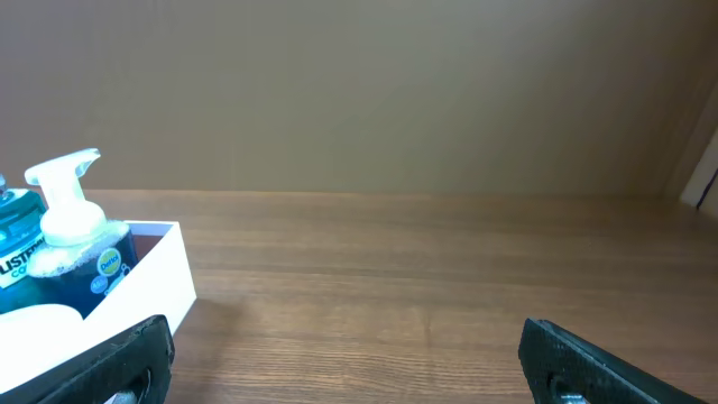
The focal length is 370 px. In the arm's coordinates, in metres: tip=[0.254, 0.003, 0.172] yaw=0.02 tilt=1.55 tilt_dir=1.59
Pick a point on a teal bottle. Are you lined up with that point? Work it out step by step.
Teal bottle: pixel (20, 202)
Spot straight below the gripper: below the picture
Gap right in the picture ≈ -0.280 m
Gap up in the picture ≈ 0.199 m
Picture right, in the arm's axes = (cos(yaw), sin(yaw)) = (cos(0.02), sin(0.02)) = (1.000, 0.020)
Picture up, in the arm's axes = (-sin(yaw), cos(yaw)) = (-0.020, 1.000)
Move = gap right × picture right + gap up × picture up = -0.280 × (1.000, 0.020) + 0.199 × (-0.020, 1.000) = (-0.284, 0.193) m
New position = tip + move = (0.254, 0.003) + (-0.284, 0.193) = (-0.030, 0.196) m
Length of the move = √((-0.284)² + 0.193²) = 0.343 m
Lined up (within 0.02 m)? 0.343 ≥ 0.02, so no
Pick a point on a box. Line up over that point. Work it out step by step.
Box: pixel (51, 334)
Spot straight below the gripper: below the picture
Gap right in the picture ≈ -0.197 m
Gap up in the picture ≈ 0.103 m
Picture right, in the arm's axes = (cos(yaw), sin(yaw)) = (cos(0.02), sin(0.02)) = (1.000, 0.020)
Picture up, in the arm's axes = (-sin(yaw), cos(yaw)) = (-0.020, 1.000)
Move = gap right × picture right + gap up × picture up = -0.197 × (1.000, 0.020) + 0.103 × (-0.020, 1.000) = (-0.199, 0.099) m
New position = tip + move = (0.254, 0.003) + (-0.199, 0.099) = (0.055, 0.102) m
Length of the move = √((-0.199)² + 0.099²) = 0.222 m
Lined up before the move (within 0.02 m)? 0.222 ≥ 0.02, so no
